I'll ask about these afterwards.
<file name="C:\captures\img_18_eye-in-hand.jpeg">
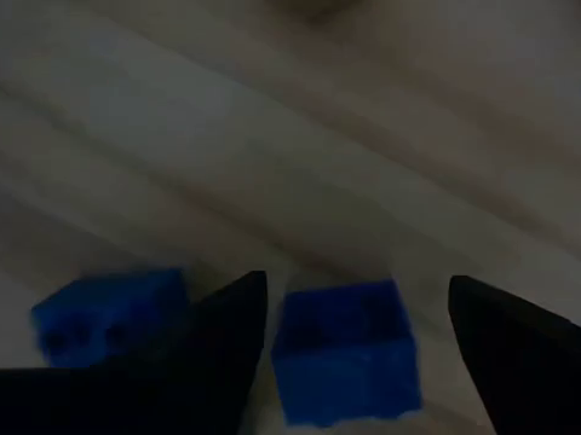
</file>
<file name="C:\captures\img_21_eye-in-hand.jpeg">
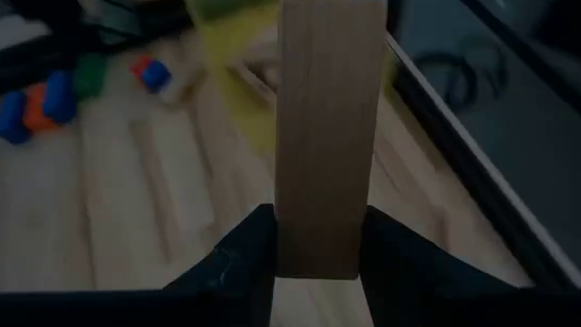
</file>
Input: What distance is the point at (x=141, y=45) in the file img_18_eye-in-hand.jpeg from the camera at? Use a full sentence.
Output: The range from the camera to the point at (x=141, y=45) in the file img_18_eye-in-hand.jpeg is 0.104 meters.
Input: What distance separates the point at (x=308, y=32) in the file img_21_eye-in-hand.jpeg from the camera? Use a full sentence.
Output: Relative to the camera, the point at (x=308, y=32) in the file img_21_eye-in-hand.jpeg sits at a depth of 0.083 meters.
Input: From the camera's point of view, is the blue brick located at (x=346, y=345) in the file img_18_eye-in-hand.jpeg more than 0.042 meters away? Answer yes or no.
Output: Yes
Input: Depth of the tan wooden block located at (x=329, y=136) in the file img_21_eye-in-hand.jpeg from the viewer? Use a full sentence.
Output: The estimated depth of the tan wooden block located at (x=329, y=136) in the file img_21_eye-in-hand.jpeg from the camera is 0.089 meters.
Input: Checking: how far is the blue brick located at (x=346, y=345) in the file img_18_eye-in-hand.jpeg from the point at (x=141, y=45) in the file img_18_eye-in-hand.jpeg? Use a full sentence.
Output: The blue brick located at (x=346, y=345) in the file img_18_eye-in-hand.jpeg and the point at (x=141, y=45) in the file img_18_eye-in-hand.jpeg sit about 0.090 meters from each other.
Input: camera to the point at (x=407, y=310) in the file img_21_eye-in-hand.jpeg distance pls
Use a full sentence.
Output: The point at (x=407, y=310) in the file img_21_eye-in-hand.jpeg sits 0.070 meters from the camera.
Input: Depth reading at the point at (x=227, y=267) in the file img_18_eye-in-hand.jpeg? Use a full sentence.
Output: The point at (x=227, y=267) in the file img_18_eye-in-hand.jpeg has a depth from the camera of 0.118 meters.
